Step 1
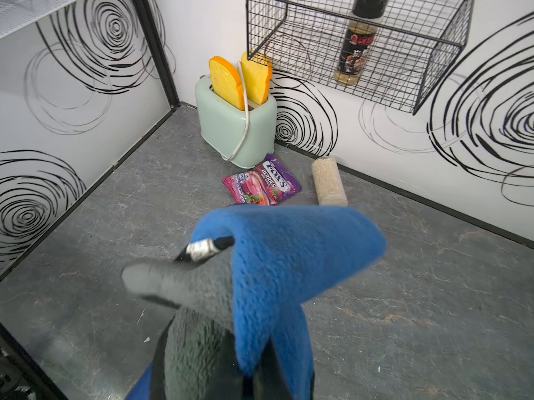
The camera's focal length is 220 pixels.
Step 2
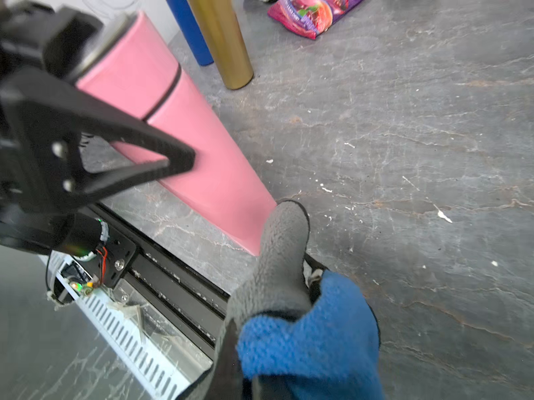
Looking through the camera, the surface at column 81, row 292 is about 30.5 cm away.
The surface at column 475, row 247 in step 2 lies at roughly 24.8 cm from the camera.
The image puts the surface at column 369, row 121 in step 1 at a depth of 56.0 cm.
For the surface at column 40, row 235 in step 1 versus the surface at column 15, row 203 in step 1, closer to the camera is the surface at column 15, row 203 in step 1.
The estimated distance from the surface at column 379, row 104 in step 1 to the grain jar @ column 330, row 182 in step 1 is 19.1 cm.
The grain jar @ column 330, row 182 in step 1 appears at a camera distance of 56.0 cm.
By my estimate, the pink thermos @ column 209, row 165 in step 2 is 15.0 cm from the camera.
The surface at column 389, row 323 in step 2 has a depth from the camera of 23.7 cm.
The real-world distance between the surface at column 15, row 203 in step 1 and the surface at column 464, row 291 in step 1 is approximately 102.4 cm.
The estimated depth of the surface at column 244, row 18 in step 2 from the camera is 55.9 cm.
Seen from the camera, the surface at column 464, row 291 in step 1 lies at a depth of 50.8 cm.
